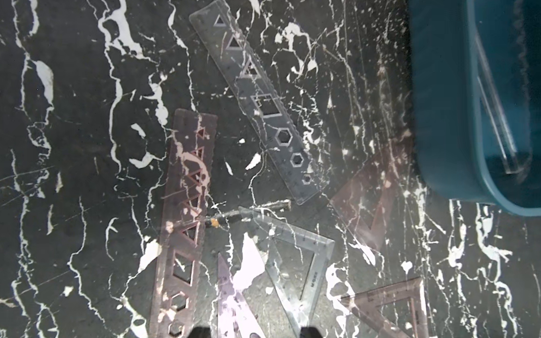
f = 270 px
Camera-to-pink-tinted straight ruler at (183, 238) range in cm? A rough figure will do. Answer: 19 centimeters
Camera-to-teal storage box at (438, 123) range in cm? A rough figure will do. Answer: 22 centimeters
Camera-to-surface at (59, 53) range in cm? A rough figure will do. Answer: 18 centimeters
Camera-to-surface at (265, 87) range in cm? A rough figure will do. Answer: 22 centimeters
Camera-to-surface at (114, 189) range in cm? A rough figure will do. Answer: 18 centimeters
